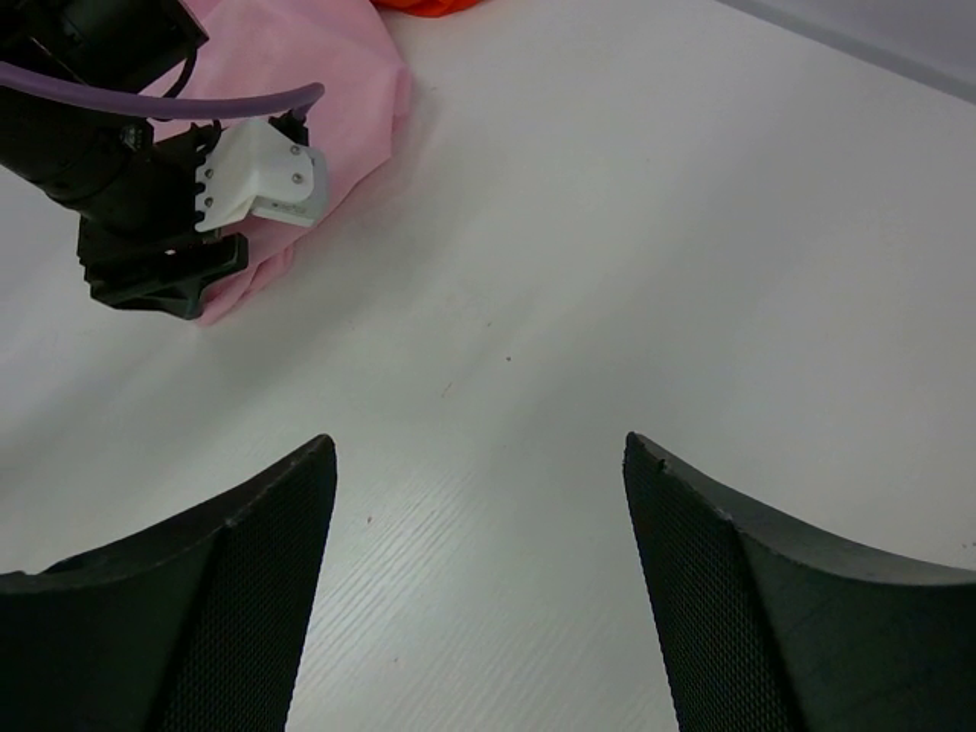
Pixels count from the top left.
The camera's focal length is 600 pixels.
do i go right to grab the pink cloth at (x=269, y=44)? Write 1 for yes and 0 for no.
0

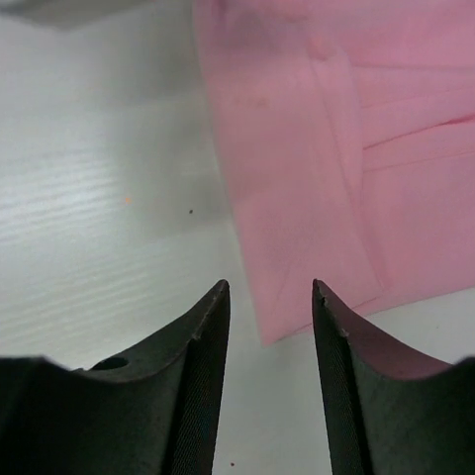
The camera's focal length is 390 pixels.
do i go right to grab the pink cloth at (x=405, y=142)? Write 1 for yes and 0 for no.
1

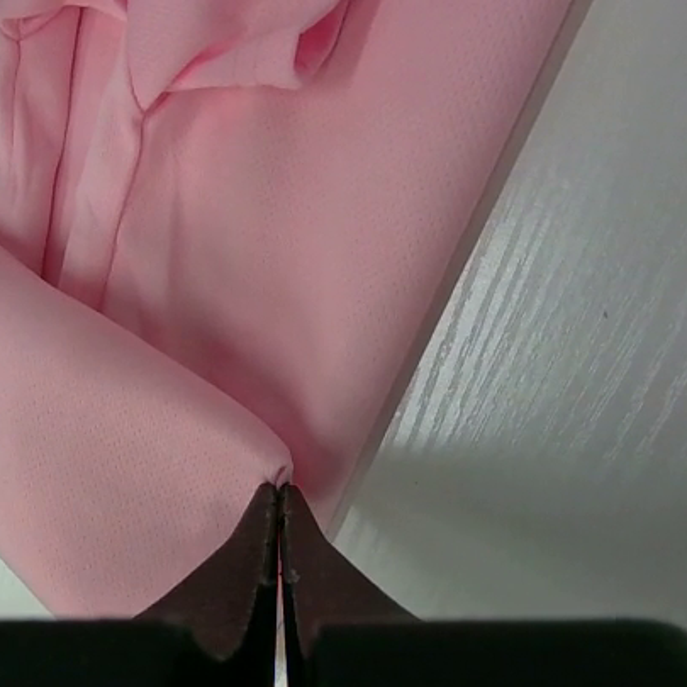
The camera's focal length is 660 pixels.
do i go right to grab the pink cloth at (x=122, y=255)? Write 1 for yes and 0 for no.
0

